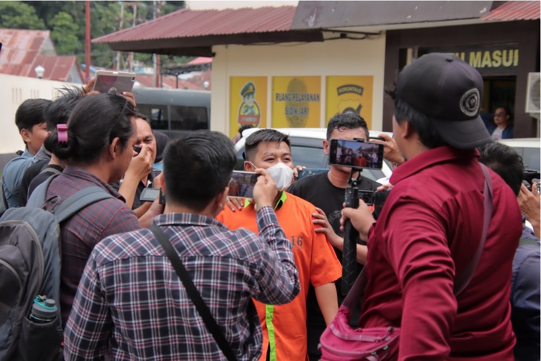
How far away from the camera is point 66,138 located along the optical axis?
2.49m

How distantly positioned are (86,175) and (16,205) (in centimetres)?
203

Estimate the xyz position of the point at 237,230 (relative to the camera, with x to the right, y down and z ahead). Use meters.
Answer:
(-0.11, 0.17, 2.13)

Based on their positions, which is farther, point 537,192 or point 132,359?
point 537,192

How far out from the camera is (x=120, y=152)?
2.64 metres

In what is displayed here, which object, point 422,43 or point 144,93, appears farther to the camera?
point 144,93

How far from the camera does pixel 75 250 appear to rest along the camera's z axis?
2.37 meters

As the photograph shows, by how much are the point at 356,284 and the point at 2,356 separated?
130 centimetres

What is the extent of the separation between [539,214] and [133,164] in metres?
1.96

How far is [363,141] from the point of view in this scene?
250 cm

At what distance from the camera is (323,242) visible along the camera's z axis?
3.20m

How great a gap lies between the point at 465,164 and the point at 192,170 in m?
0.88

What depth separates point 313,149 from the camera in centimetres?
718

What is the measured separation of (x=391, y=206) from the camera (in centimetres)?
198

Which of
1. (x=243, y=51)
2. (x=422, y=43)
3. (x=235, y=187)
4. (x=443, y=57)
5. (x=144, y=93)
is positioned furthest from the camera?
(x=144, y=93)

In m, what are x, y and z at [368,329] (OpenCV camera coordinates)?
(0.32, 0.48, 2.09)

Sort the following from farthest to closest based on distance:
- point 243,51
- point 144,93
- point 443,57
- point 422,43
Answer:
point 144,93, point 243,51, point 422,43, point 443,57

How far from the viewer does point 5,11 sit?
153 ft

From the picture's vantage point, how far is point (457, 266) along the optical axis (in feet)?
6.46

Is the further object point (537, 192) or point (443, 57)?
point (537, 192)

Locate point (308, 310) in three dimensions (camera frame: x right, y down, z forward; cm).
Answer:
(20, 69, 342)

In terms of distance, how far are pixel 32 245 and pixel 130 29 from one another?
1345cm

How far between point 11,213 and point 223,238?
95 cm
